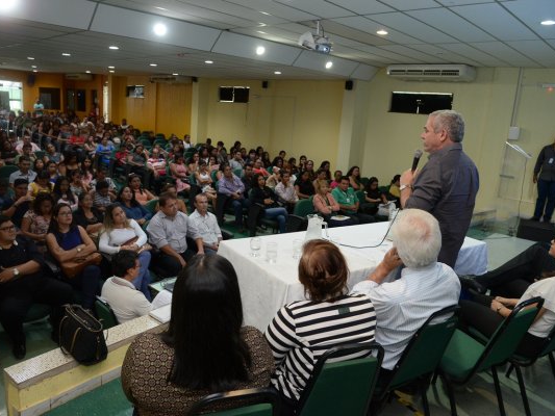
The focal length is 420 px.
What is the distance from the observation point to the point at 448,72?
791cm

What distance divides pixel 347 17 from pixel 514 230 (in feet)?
17.3

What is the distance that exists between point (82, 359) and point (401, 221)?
5.88ft

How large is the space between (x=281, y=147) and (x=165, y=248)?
28.3 ft

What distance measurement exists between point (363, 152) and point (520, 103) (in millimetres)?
3660

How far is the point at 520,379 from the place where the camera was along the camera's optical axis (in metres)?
2.57

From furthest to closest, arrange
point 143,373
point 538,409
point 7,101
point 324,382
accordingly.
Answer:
point 7,101 → point 538,409 → point 324,382 → point 143,373

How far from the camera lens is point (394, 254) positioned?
2.18 m

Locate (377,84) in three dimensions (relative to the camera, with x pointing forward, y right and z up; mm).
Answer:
(10105, 2419, 2989)

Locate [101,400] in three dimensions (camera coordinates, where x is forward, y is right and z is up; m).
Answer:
(2.42, -1.03, -1.13)

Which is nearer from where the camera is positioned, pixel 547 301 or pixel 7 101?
pixel 547 301

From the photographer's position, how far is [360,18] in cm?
476

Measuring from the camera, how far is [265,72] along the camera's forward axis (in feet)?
33.3

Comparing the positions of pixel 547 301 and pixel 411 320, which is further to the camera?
pixel 547 301

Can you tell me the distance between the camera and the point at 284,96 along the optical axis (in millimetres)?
12246

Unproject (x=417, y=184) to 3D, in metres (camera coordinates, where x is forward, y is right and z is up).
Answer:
(2.37, 0.79, 0.13)

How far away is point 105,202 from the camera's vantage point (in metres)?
5.59

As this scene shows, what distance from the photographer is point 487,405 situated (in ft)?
8.93

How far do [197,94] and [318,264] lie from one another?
1375 cm

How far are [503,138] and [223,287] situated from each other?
857cm

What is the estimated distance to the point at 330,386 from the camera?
1.56 m

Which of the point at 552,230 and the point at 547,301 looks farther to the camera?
the point at 552,230

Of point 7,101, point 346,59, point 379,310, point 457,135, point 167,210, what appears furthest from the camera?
point 7,101
